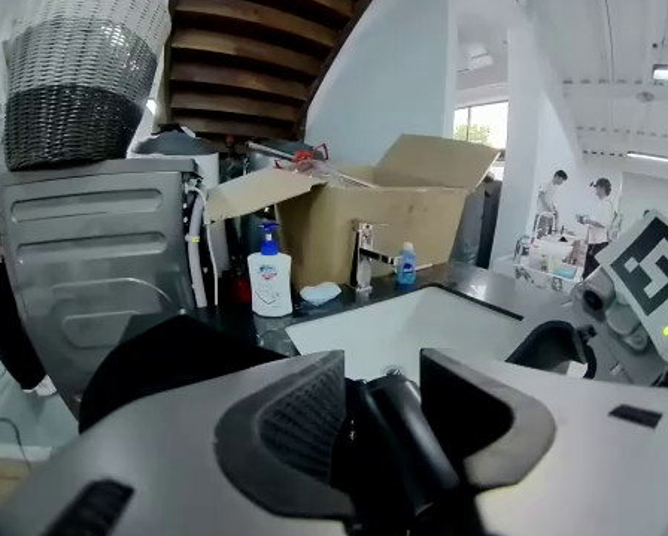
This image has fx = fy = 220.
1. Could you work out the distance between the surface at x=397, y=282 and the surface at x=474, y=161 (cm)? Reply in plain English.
Estimated: 59.8 centimeters.
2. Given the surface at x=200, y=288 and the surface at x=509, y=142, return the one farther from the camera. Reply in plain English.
The surface at x=509, y=142 is the farther one.
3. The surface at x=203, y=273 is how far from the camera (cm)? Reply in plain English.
Depth: 56.7 centimeters.
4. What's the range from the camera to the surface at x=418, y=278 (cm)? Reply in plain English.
Approximately 64.0 centimeters.
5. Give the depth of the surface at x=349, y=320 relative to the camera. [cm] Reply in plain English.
The depth is 47.1 centimeters.
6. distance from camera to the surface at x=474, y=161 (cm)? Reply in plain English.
It's about 70.8 centimeters away.
